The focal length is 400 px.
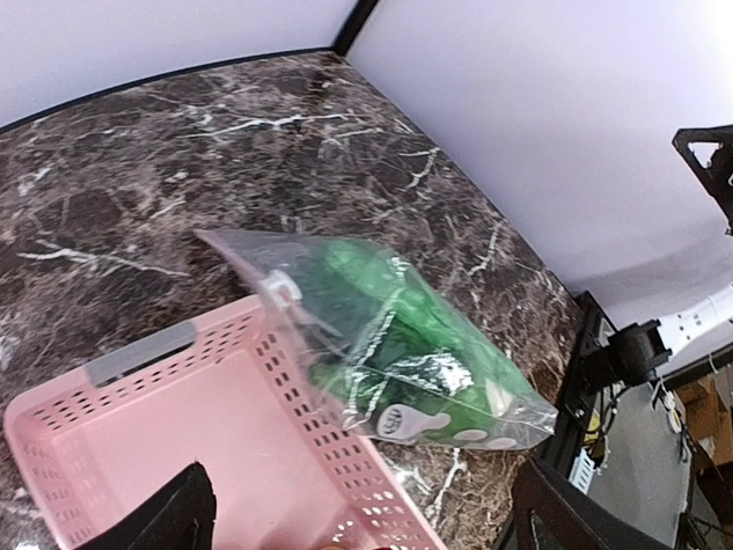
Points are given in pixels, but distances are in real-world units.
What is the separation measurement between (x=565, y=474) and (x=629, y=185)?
1.582ft

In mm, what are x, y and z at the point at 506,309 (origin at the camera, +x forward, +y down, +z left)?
(552, 50, -203)

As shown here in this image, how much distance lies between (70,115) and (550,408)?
60.4 centimetres

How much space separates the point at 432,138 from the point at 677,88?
0.48 m

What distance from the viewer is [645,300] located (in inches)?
25.38

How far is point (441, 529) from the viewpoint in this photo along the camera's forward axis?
33.5 cm

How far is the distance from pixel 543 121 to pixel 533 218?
18.9 centimetres

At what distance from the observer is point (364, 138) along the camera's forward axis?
0.59 m

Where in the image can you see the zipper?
(244,261)

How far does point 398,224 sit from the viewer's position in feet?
1.72

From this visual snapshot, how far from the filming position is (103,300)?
0.29 m

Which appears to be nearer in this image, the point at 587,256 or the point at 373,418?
the point at 373,418

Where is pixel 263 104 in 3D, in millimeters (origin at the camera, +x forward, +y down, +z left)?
(517, -242, 145)

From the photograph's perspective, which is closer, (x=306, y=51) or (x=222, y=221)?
(x=222, y=221)

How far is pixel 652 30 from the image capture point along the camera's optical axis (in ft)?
1.43

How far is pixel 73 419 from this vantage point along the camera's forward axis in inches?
8.45

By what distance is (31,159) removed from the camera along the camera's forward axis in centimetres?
30.3

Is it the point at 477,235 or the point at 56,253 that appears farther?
the point at 477,235
